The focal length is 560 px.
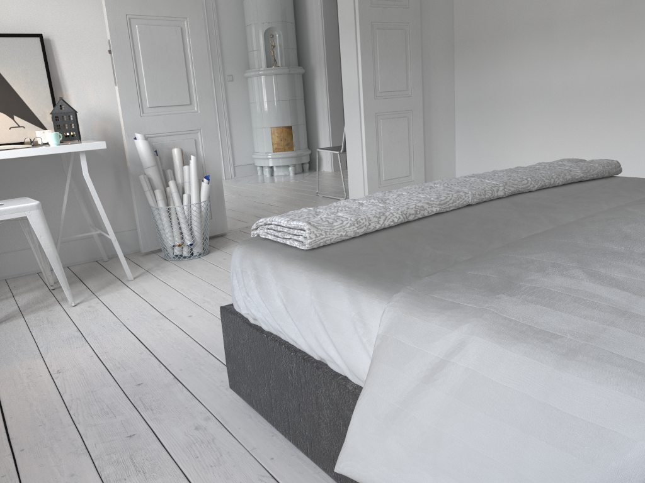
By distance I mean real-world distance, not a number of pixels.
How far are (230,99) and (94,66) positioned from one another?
382 centimetres

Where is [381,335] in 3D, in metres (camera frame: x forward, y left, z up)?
(1.03, -0.11, -0.18)

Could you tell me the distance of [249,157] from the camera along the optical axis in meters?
7.48

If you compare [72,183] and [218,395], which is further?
[72,183]

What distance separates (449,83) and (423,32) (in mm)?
548

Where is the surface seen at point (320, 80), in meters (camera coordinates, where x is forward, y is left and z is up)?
(7.10, 0.03, 2.02)

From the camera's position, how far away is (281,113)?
6966mm

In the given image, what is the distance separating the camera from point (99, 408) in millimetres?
1777

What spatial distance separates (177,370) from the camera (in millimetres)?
1998

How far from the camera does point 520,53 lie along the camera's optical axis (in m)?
4.57

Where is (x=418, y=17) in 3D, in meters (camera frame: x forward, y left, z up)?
(4.74, -0.82, 1.89)

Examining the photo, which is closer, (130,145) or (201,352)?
(201,352)

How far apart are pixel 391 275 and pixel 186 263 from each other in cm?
243

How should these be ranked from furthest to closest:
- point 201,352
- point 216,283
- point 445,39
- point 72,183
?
point 445,39, point 72,183, point 216,283, point 201,352

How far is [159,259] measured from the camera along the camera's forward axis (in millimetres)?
3550

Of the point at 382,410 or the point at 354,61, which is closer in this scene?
the point at 382,410

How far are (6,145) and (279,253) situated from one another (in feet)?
7.40

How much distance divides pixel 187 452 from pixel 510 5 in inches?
172

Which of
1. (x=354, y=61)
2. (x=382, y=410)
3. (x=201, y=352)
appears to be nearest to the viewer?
(x=382, y=410)

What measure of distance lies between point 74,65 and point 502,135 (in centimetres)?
342

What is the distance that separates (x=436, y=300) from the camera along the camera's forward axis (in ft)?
3.29

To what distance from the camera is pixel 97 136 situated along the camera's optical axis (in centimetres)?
352

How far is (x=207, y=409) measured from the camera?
5.68 ft
